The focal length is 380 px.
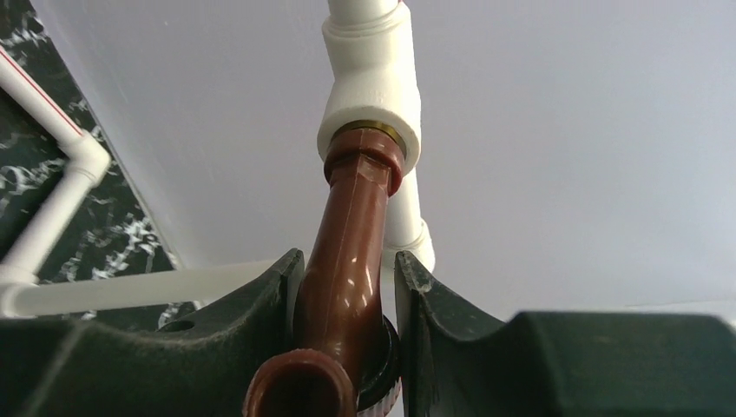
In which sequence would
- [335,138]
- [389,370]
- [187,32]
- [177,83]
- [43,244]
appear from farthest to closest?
1. [177,83]
2. [187,32]
3. [43,244]
4. [335,138]
5. [389,370]

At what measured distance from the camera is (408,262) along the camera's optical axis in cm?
12.4

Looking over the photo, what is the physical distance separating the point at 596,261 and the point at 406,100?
62.2cm

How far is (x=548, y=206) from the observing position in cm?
57.0

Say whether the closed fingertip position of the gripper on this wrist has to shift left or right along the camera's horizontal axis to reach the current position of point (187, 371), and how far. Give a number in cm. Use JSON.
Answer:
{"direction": "left", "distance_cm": 1.7}

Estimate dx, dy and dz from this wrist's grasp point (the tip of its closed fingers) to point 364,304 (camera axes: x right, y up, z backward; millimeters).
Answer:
(7, -6, 54)

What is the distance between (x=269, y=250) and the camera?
24.57 inches

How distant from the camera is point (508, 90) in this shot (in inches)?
19.03

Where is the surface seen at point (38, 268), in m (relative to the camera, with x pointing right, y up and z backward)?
(-0.336, -0.058, -0.379)

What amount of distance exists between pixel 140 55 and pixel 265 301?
1.632 ft

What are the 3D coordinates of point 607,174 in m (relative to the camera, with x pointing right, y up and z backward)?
(0.345, 0.055, -0.539)

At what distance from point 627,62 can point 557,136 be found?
4.50 inches

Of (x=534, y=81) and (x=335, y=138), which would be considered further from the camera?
(x=534, y=81)

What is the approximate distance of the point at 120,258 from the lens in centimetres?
48.9

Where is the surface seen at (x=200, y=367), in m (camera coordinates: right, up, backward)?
(-0.024, -0.023, -0.054)

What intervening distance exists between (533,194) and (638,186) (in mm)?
151

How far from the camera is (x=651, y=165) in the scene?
20.84 inches

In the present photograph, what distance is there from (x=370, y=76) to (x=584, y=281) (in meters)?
0.65

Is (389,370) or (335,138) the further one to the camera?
(335,138)

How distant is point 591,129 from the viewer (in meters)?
0.51

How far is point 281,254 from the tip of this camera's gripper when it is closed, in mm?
502

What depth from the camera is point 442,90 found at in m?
0.48

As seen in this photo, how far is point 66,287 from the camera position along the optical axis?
1.006ft

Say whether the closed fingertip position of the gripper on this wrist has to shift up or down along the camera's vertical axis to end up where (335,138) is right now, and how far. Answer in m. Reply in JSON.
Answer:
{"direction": "up", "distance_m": 0.044}

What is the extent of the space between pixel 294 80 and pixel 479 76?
0.23m

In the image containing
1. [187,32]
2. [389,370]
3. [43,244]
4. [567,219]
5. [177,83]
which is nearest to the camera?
[389,370]

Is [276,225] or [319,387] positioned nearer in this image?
[319,387]
